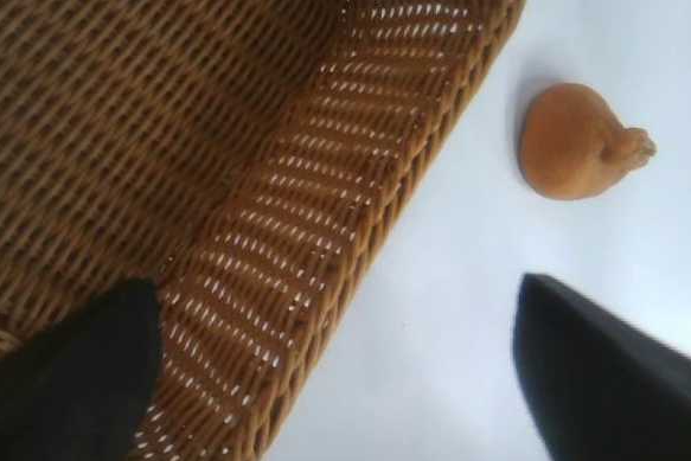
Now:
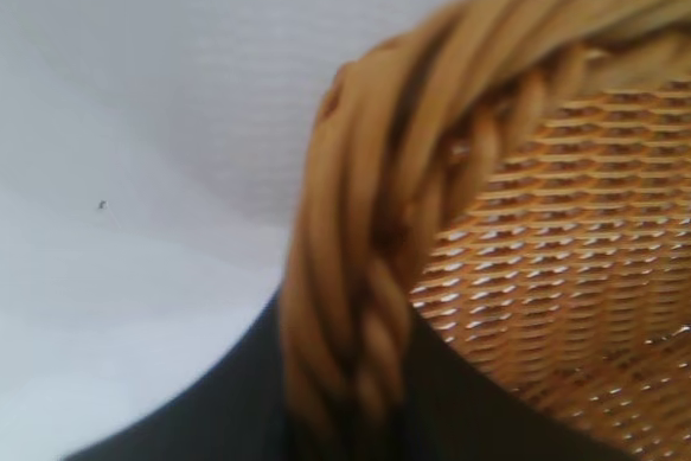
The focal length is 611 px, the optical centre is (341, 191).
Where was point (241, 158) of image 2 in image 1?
out of view
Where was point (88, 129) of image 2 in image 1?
out of view
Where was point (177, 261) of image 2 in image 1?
out of view
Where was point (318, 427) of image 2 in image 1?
moved
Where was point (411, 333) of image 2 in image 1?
on the gripper
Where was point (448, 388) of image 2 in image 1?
on the gripper
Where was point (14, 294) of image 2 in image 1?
out of view
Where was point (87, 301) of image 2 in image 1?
out of view
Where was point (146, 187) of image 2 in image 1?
out of view
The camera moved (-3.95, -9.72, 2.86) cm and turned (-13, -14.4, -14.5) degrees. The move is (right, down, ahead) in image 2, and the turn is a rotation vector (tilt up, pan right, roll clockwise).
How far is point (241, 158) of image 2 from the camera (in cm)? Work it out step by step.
In image 1: out of view, so can't triangulate
Depth ~ 20.0 cm
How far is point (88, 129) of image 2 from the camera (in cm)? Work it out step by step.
In image 1: out of view, so can't triangulate
Depth ~ 18.3 cm
